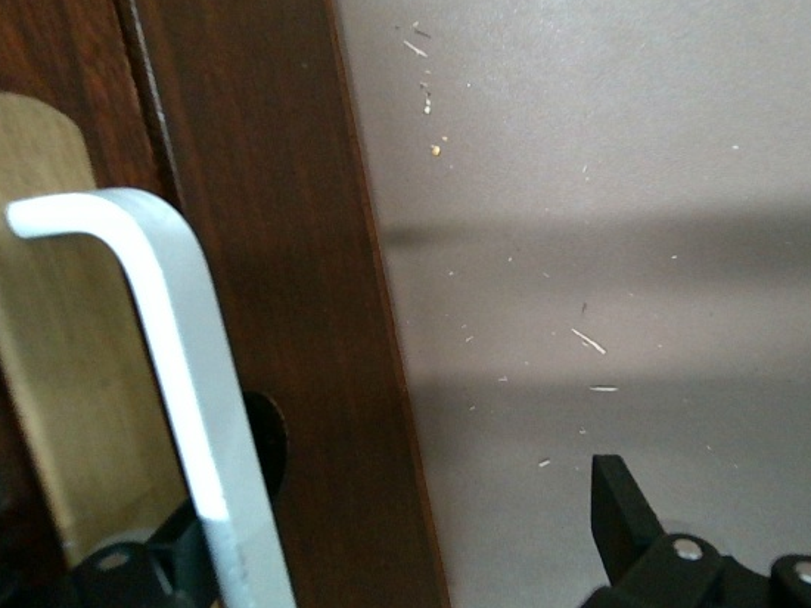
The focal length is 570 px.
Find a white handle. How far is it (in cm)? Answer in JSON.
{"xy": [149, 236], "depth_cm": 10.7}
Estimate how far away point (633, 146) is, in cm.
22.0
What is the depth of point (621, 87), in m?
0.22
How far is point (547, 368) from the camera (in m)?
0.25
